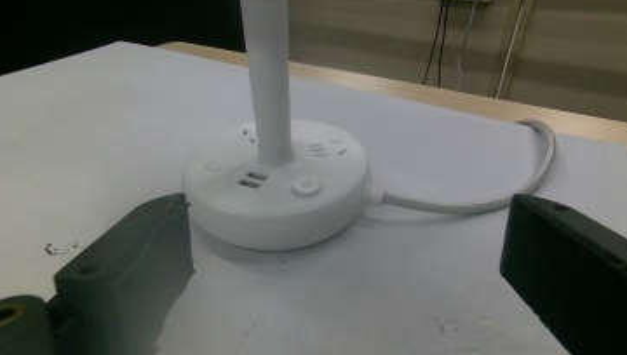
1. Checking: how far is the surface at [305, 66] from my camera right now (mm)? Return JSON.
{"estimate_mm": 530}
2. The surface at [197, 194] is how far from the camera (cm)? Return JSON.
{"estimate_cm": 20.9}
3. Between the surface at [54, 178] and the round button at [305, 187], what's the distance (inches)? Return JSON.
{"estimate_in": 7.8}
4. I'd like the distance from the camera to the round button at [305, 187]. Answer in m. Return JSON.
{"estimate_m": 0.207}
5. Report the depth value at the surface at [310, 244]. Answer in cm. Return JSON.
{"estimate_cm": 21.4}
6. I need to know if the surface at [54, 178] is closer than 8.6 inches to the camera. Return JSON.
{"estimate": false}
